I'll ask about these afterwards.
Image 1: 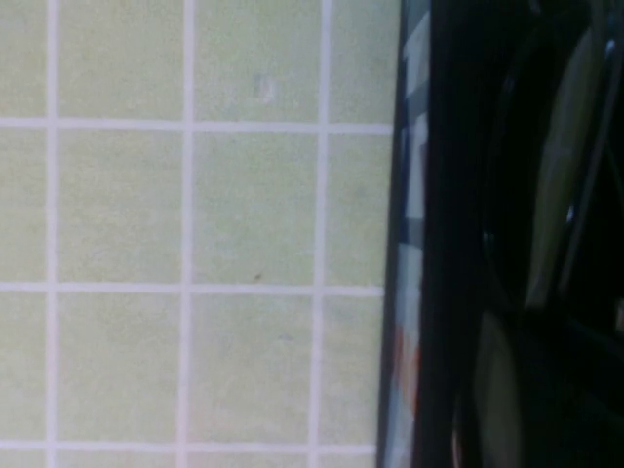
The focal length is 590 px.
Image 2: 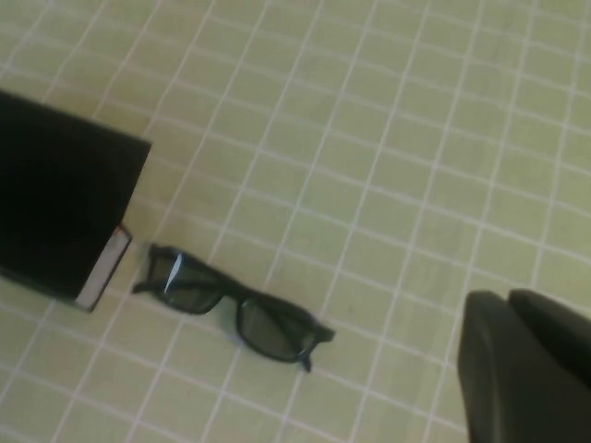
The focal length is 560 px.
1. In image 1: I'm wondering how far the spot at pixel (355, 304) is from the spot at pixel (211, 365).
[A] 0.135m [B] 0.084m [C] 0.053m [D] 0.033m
[C]
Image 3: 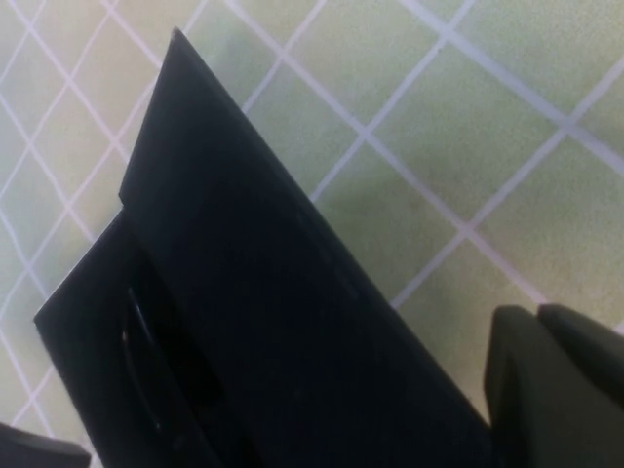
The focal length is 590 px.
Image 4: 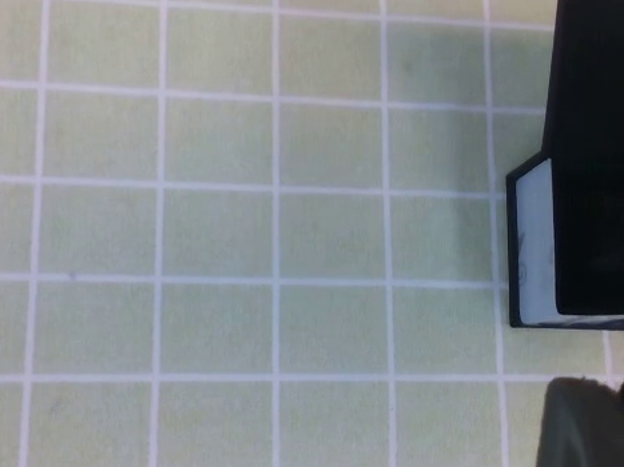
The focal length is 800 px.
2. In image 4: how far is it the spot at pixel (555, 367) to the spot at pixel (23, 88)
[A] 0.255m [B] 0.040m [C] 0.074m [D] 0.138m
[A]
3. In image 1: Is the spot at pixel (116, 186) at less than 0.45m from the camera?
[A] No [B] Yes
[B]
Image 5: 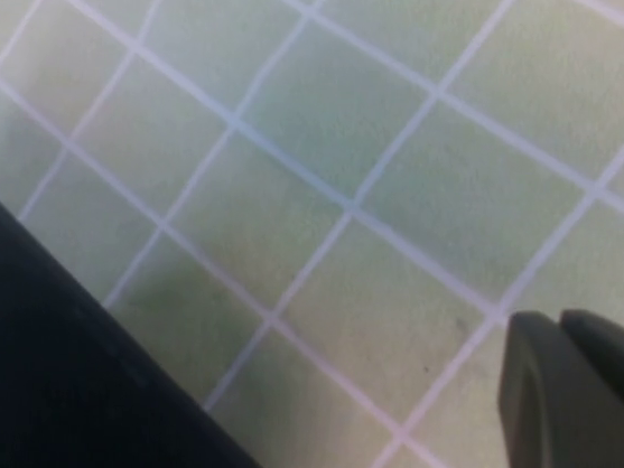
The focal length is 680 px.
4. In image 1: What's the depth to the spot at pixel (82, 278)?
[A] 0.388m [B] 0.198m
[B]
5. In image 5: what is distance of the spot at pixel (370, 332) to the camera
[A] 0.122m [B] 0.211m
[B]
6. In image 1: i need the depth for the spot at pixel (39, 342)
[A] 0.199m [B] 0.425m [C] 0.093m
[A]
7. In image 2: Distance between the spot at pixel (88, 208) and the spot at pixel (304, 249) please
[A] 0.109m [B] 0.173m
[B]
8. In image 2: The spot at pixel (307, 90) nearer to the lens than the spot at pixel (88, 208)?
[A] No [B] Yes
[A]
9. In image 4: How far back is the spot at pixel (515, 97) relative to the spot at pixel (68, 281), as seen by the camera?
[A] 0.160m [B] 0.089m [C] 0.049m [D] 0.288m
[C]
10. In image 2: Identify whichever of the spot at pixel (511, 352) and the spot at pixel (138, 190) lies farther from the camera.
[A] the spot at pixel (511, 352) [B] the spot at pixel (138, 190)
[B]
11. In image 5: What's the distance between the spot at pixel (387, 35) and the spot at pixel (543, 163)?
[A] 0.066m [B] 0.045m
[A]
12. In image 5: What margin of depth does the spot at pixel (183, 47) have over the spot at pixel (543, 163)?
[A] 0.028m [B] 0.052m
[B]
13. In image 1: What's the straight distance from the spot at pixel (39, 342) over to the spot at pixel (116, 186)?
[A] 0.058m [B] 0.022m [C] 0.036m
[A]
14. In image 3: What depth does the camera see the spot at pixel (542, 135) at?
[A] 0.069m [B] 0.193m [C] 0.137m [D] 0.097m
[B]
